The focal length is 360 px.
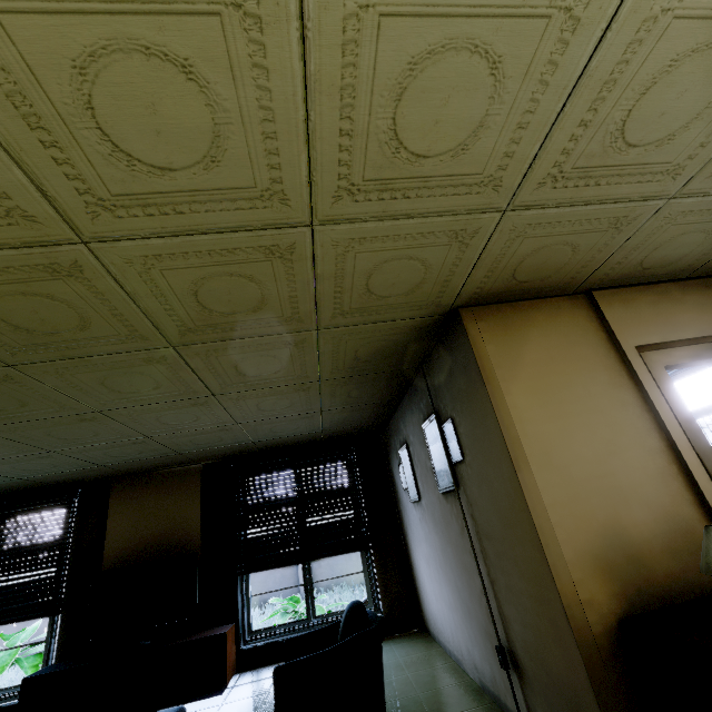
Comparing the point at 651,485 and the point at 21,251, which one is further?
the point at 651,485

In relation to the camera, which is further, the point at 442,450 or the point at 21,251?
the point at 442,450

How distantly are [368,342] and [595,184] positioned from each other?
1.75 m

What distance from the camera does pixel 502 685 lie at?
2.73 m

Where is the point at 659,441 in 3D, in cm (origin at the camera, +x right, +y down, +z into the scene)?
(196, 55, 230)

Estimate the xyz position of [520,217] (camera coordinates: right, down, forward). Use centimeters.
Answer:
(88, -74, 191)

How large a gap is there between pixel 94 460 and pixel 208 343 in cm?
338

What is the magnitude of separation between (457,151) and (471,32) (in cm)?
41

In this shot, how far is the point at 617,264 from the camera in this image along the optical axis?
2518mm

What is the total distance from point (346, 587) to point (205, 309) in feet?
35.0

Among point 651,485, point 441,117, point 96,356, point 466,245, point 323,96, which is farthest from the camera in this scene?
point 96,356

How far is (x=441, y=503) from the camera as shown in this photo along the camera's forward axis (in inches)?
142

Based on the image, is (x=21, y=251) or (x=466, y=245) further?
(x=466, y=245)

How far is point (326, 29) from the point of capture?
104 centimetres

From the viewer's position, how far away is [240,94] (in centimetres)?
116

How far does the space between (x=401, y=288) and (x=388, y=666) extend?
4.27 meters

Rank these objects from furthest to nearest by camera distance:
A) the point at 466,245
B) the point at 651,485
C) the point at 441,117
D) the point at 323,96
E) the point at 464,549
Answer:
the point at 464,549 → the point at 651,485 → the point at 466,245 → the point at 441,117 → the point at 323,96

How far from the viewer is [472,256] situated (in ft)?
7.02

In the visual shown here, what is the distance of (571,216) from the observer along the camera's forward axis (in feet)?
6.48

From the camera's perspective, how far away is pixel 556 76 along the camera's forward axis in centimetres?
128

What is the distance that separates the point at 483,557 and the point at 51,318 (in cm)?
331

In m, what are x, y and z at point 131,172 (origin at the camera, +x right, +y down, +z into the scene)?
(-0.83, -0.68, 1.32)

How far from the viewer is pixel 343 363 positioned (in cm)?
321
